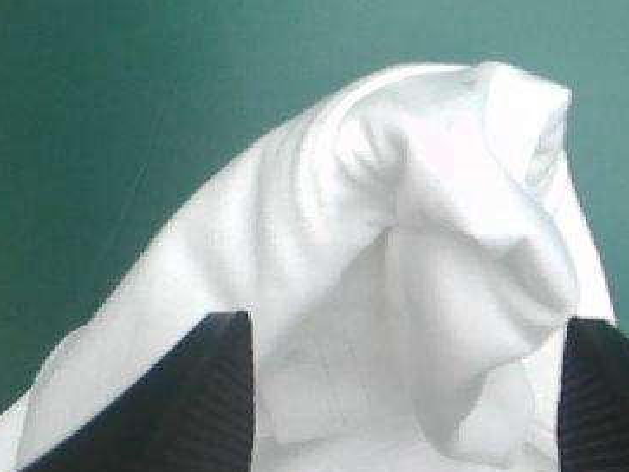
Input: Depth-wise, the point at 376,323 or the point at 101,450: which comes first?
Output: The point at 101,450
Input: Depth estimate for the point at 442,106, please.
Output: About 133 millimetres
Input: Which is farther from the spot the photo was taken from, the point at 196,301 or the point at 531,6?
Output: The point at 531,6
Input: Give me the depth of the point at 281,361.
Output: About 173 millimetres
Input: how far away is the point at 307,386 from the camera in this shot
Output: About 176 millimetres
